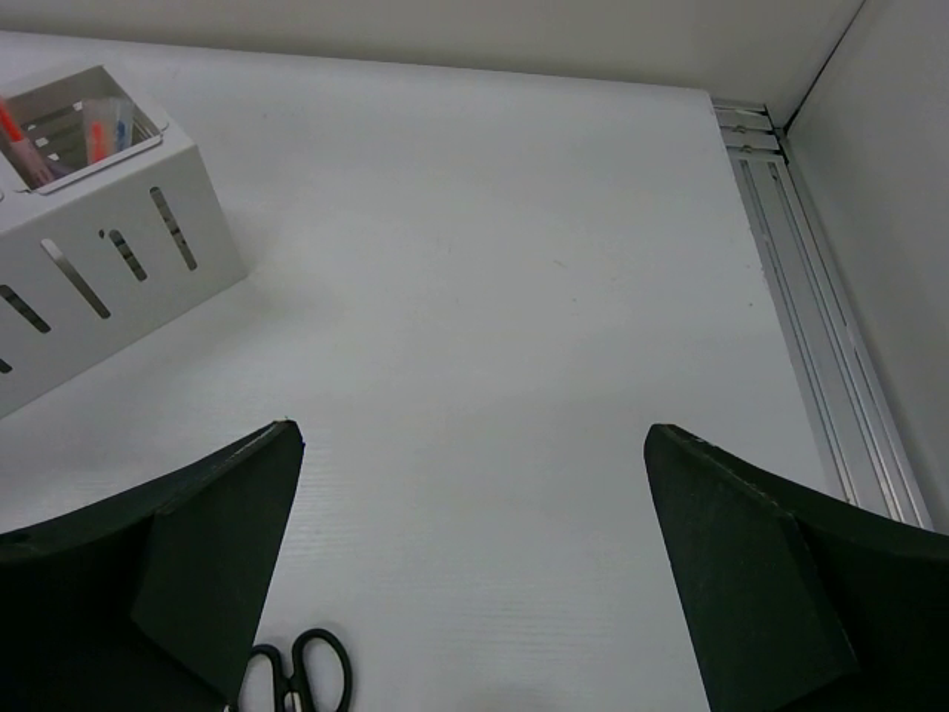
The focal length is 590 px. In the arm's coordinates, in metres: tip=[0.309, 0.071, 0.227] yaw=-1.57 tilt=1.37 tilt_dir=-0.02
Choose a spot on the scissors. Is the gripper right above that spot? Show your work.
Scissors: at (294, 689)
Where the gripper would land: (437, 578)
Gap right in the image ~ -0.075 m
Gap up in the image ~ -0.059 m
Image right, in the arm's axes = (cos(yaw), sin(yaw)) = (cos(-1.57), sin(-1.57)) = (0.001, -1.000)
Image up, in the arm's axes = (-sin(yaw), cos(yaw)) = (1.000, 0.001)
Move = gap right * image right + gap up * image up = -0.075 * (0.001, -1.000) + (-0.059) * (1.000, 0.001) = (-0.059, 0.075) m
Goal = tip + move = (0.309, 0.071) + (-0.059, 0.075) = (0.250, 0.146) m
Distance to move = sqrt((-0.059)**2 + 0.075**2) = 0.095 m
Lined up (within 0.02 m)? 0.095 >= 0.02, so no
